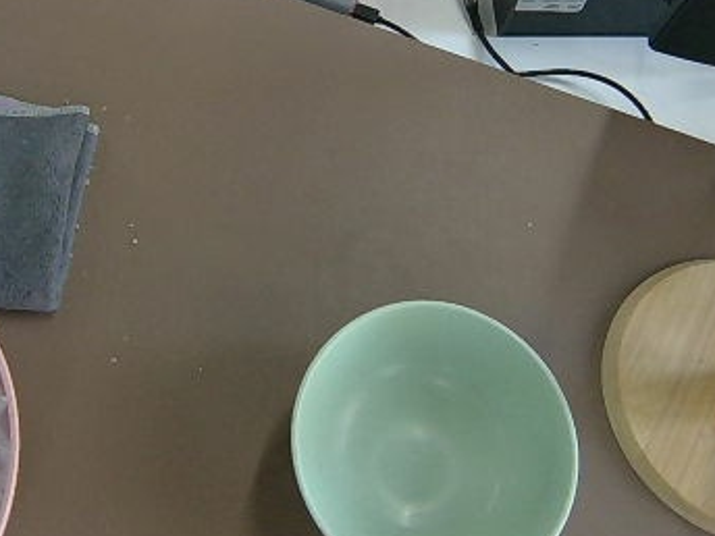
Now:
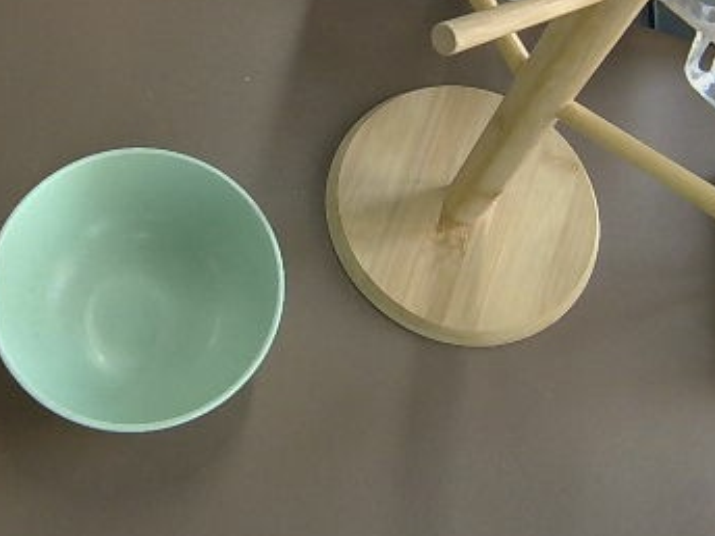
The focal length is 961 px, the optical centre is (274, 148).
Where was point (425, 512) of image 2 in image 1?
out of view
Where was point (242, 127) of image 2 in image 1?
[521, 275]
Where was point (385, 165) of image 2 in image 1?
[668, 338]
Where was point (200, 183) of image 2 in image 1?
[497, 345]
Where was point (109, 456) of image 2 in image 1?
out of view
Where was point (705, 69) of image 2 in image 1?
out of view
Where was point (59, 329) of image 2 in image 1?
[342, 465]
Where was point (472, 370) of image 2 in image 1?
out of view
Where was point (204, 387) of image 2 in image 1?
out of view
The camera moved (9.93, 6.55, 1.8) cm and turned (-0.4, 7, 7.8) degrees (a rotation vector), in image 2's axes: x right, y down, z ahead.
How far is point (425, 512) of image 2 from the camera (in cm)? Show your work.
In image 1: out of view, so can't triangulate
Depth by eye: about 46.1 cm
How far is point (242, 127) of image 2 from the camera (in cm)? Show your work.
In image 1: (521, 275)
Lens distortion: small
Corrected for the turn = (521, 275) rotated by (0.4, -7, -7.8) degrees = (413, 239)
Disparity in x = 413 - 242 = 171 px
Pixels from centre = 413 - 274 = 139 px
Depth = (focal length * move right - pixels from centre * move ahead) / disparity = (961 * 9.93 - 139 * 1.8) / 171 = (9542.73 - 250.2) / 171 = 9292.53 / 171 = 54.3 cm
